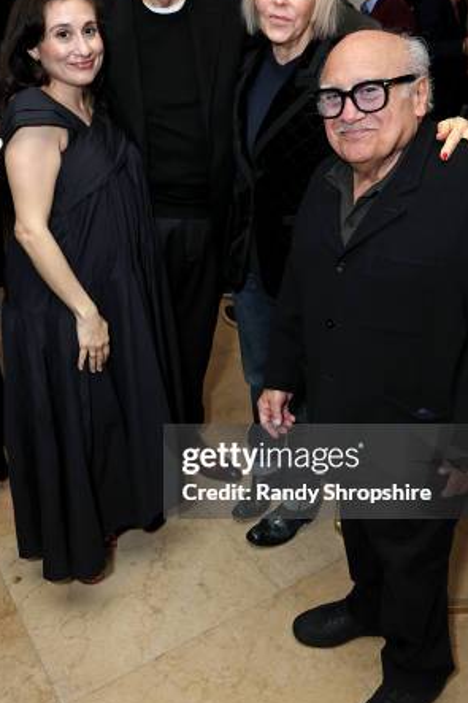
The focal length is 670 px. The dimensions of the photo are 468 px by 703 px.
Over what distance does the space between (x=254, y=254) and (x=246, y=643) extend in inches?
41.3

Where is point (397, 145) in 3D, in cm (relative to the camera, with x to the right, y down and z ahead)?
(30, -38, 121)

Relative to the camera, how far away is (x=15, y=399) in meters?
1.72

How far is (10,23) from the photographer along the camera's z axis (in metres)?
1.52

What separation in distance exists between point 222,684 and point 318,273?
1074 millimetres

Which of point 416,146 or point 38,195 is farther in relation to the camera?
point 38,195

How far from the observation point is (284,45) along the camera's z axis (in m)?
1.63

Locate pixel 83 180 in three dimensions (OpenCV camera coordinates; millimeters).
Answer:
(-352, -401, 1545)

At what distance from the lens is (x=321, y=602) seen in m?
1.96

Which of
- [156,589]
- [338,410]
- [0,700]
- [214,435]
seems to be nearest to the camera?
[338,410]

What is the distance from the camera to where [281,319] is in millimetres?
1597

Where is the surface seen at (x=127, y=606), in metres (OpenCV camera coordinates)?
(-0.30, 0.72, 1.94)

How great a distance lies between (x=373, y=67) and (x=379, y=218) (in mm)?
261

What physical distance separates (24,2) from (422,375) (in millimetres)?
1194

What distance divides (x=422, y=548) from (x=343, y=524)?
0.28m

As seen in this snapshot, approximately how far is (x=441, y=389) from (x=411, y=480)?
253 mm

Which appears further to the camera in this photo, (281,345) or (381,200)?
(281,345)

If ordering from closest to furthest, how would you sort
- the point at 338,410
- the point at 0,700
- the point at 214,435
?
the point at 338,410
the point at 0,700
the point at 214,435

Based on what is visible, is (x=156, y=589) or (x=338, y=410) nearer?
(x=338, y=410)

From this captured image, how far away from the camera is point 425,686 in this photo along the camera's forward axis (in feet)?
5.32

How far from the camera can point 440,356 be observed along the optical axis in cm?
127

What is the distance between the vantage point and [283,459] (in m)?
2.23

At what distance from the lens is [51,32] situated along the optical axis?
147 centimetres
